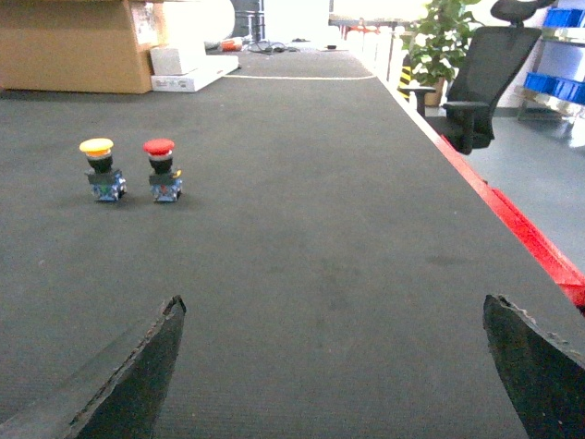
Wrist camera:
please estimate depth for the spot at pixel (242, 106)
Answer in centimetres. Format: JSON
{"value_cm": 100.8}
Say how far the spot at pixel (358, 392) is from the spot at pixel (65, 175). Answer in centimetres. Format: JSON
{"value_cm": 55.5}
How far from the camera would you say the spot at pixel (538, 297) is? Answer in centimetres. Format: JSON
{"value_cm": 35.3}
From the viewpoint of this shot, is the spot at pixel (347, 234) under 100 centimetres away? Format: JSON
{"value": true}
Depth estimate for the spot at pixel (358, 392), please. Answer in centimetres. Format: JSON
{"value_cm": 26.7}
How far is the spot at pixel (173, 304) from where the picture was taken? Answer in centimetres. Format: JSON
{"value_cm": 9.7}
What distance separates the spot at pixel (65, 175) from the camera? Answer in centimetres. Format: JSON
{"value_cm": 59.0}
